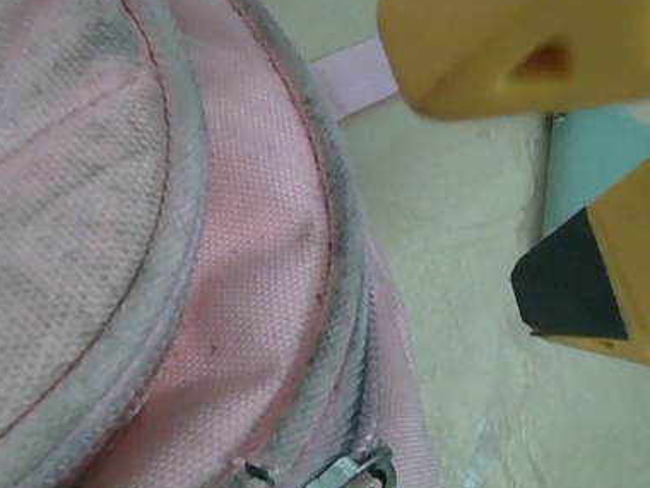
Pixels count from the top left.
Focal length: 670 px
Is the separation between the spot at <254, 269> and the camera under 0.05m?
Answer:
No.
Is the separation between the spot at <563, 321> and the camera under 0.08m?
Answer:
No.
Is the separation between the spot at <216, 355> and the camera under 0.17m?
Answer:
Yes.
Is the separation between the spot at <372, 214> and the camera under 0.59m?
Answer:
Yes.
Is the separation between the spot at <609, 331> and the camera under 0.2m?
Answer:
Yes.
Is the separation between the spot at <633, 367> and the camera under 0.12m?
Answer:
No.
